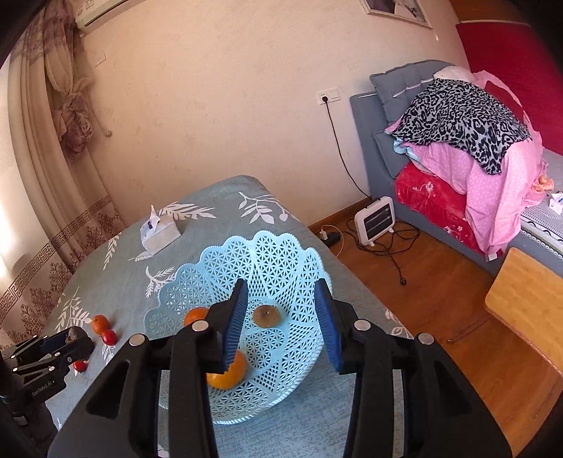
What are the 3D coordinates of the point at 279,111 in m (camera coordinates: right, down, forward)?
(0.002, -0.730, 1.186)

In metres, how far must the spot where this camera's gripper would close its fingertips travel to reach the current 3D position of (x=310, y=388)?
0.093

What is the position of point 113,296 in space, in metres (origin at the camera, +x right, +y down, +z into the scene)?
(-0.364, 0.145, 0.359)

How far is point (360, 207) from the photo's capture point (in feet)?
5.335

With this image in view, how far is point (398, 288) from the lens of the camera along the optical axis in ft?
3.200

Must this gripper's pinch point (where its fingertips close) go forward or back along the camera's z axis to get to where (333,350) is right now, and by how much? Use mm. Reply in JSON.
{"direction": "back", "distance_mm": 57}

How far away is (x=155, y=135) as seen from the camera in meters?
1.020

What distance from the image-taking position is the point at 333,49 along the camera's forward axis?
3.508 ft

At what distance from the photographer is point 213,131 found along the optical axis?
1.124 metres

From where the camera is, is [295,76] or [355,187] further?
[355,187]

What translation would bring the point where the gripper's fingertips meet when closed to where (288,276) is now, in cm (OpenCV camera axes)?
(1.0, 1.4, 10.6)

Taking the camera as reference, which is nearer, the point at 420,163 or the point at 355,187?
the point at 420,163

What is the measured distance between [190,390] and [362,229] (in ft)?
4.291

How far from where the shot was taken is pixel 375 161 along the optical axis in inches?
53.56

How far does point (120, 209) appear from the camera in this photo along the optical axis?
1.102 meters

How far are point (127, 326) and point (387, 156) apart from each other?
1508mm

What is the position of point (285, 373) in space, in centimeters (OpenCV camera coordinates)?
(0.6, 11.8, 15.2)

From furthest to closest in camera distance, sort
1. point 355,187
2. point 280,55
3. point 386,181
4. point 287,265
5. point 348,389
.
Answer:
point 355,187
point 386,181
point 280,55
point 287,265
point 348,389

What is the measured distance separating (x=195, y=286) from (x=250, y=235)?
0.138 metres

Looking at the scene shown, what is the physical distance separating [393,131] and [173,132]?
133.9 centimetres

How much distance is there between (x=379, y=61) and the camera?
45.82 inches

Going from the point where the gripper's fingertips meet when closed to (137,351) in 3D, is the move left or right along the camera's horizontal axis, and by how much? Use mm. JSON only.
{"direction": "left", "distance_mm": 54}

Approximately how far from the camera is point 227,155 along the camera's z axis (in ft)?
3.956

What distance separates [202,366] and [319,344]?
0.286ft

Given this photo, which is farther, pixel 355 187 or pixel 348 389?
pixel 355 187

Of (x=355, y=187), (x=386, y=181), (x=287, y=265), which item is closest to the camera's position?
(x=287, y=265)

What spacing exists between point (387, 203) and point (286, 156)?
0.709m
